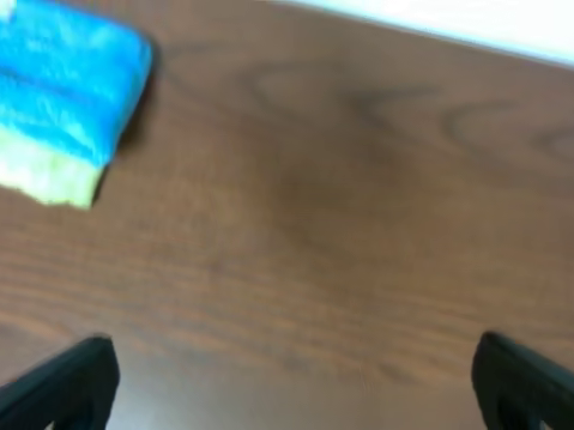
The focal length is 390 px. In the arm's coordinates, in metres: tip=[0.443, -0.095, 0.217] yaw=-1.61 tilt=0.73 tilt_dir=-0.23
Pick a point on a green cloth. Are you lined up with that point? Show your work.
Green cloth: pixel (10, 161)
Going straight down, the gripper lands at: (238, 328)
Gap right in the image ≈ -0.174 m
Gap up in the image ≈ 0.117 m
Image right, in the arm's axes = (cos(yaw), sin(yaw)) = (cos(-1.61), sin(-1.61)) = (-0.039, -0.999)
Image up, in the arm's axes = (-sin(yaw), cos(yaw)) = (0.999, -0.039)
Move = gap right × image right + gap up × image up = -0.174 × (-0.039, -0.999) + 0.117 × (0.999, -0.039) = (0.124, 0.169) m
New position = tip + move = (0.443, -0.095) + (0.124, 0.169) = (0.567, 0.074) m
Distance to move = √(0.124² + 0.169²) = 0.210 m
Lined up (within 0.02 m)? 0.210 ≥ 0.02, so no
